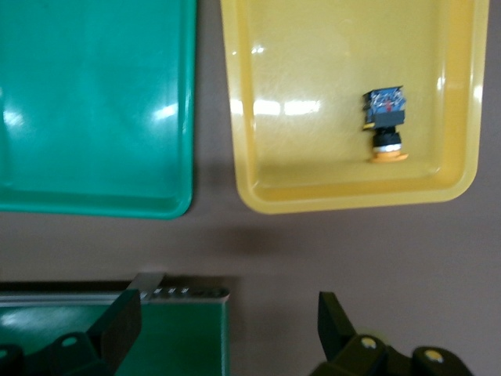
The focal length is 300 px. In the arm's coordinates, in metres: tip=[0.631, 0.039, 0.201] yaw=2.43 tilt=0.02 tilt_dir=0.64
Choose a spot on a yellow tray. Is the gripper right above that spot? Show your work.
Yellow tray: pixel (313, 157)
Spot straight below the gripper: (242, 215)
Error right in the picture: about 0.083 m
Error up in the picture: about 0.070 m
Picture right, in the arm's axes = (cos(yaw), sin(yaw)) = (cos(2.43), sin(2.43)) = (-0.757, 0.653)
Picture up, in the arm's axes = (-sin(yaw), cos(yaw)) = (-0.653, -0.757)
Move = error right * picture right + error up * picture up = 0.083 * (-0.757, 0.653) + 0.070 * (-0.653, -0.757) = (-0.109, 0.001) m
Target = tip + move = (0.631, 0.039) + (-0.109, 0.001) = (0.522, 0.040) m
Distance to move = sqrt((-0.109)^2 + 0.001^2) = 0.109 m
Lined up (within 0.02 m)? 0.109 >= 0.02, so no
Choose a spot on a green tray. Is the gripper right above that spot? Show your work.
Green tray: pixel (95, 103)
Spot straight below the gripper: (242, 215)
Error right in the picture: about -0.167 m
Error up in the picture: about 0.134 m
Picture right, in the arm's axes = (cos(yaw), sin(yaw)) = (cos(2.43), sin(2.43)) = (-0.757, 0.653)
Picture up, in the arm's axes = (-sin(yaw), cos(yaw)) = (-0.653, -0.757)
Move = error right * picture right + error up * picture up = -0.167 * (-0.757, 0.653) + 0.134 * (-0.653, -0.757) = (0.039, -0.210) m
Target = tip + move = (0.631, 0.039) + (0.039, -0.210) = (0.670, -0.171) m
Distance to move = sqrt(0.039^2 + (-0.210)^2) = 0.214 m
Lined up (within 0.02 m)? 0.214 >= 0.02, so no
